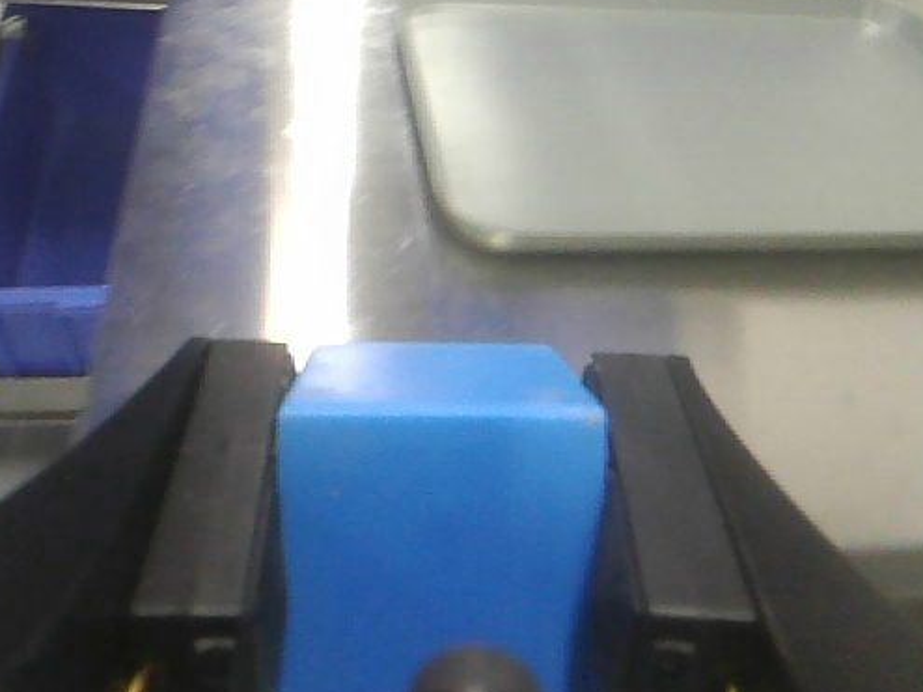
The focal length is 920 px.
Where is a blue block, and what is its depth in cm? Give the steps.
Position in the image: (442, 556)
Edge pixels: (443, 344), (443, 651)
Size in the image = 651 - 344 = 307 px
Actual size ≈ 3.5 cm
Distance from the camera = focal length * actual size / size in the image = 920 * 3.5 / 307 = 10.5 cm
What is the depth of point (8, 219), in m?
1.224
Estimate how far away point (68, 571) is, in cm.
7.0
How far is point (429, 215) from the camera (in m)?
0.410
